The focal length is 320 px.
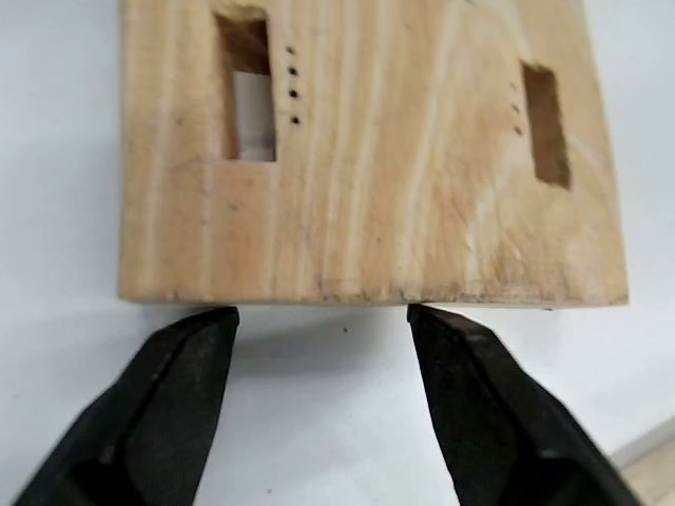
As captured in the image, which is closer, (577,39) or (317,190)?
(317,190)

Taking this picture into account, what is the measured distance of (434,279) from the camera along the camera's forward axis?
85 mm

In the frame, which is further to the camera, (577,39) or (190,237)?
(577,39)

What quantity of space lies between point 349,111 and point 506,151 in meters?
0.05

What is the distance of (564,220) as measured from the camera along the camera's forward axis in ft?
0.32

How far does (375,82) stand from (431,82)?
0.02m

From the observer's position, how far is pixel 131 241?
7.3 centimetres

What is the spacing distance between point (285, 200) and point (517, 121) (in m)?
0.07

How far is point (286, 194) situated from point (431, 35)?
6.5 cm

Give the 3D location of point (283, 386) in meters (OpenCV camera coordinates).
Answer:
(-0.017, 0.037, 0.105)

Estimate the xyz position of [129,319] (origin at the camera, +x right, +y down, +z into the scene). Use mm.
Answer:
(-62, 14, 96)

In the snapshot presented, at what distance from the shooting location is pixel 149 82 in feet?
0.25

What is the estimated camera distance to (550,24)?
106 millimetres

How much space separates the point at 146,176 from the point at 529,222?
103 millimetres

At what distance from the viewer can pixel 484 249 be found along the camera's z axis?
8.9 cm

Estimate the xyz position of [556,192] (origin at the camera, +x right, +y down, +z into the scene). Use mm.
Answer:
(67, -25, 98)

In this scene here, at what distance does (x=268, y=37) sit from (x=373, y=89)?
30 mm

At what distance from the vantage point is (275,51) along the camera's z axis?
0.273 ft

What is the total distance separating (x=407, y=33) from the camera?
9.0 centimetres

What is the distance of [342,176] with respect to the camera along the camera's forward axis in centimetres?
8.0
